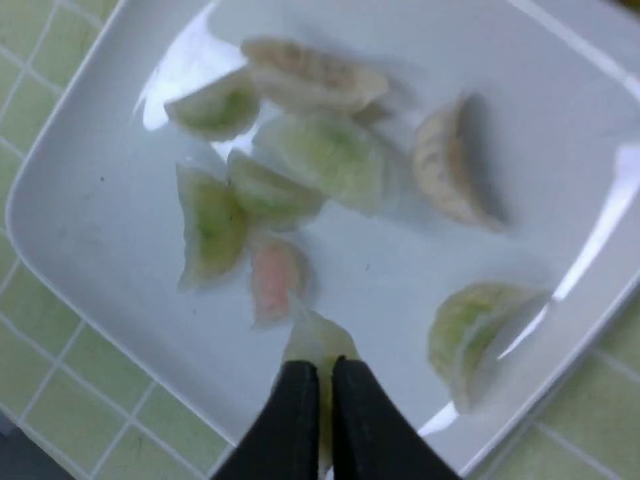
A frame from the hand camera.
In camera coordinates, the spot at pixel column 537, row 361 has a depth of 0.24 meters.
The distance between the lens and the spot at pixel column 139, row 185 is 0.28 meters.
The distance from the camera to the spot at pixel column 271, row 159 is 0.27 meters.
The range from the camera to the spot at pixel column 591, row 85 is 0.23 meters.
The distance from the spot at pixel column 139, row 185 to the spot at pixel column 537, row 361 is 0.19 meters.
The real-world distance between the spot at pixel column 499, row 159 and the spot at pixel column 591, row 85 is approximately 0.04 meters.
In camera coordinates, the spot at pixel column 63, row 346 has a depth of 0.30 meters.
